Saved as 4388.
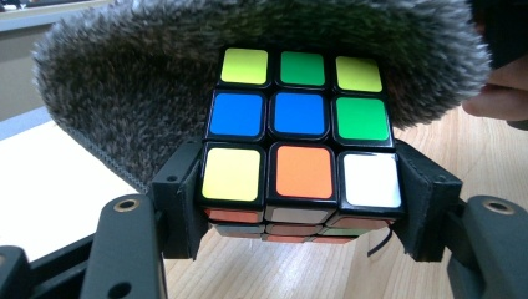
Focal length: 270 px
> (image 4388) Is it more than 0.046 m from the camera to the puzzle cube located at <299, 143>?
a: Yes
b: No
a
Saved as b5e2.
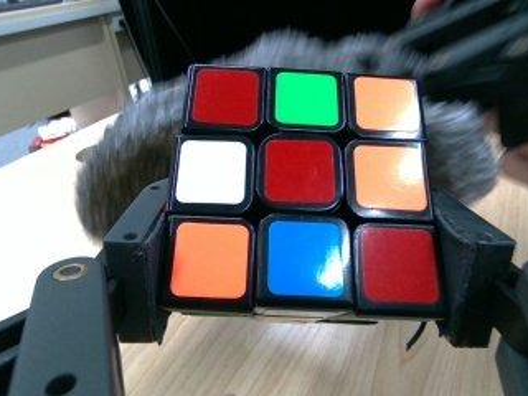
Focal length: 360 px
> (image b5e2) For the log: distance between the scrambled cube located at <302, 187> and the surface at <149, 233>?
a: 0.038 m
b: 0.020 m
a
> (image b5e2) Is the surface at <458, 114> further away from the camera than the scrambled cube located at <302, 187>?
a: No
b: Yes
b
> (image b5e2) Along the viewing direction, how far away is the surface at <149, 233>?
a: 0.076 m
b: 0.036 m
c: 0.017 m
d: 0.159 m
a
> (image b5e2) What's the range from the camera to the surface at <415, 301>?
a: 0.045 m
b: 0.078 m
b
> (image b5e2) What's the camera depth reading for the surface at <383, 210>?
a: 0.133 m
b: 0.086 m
b
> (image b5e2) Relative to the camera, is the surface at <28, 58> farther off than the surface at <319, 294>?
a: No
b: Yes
b
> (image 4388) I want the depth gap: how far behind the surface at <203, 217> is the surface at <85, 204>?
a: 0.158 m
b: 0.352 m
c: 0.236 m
a
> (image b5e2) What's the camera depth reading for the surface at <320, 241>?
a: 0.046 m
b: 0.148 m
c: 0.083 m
c
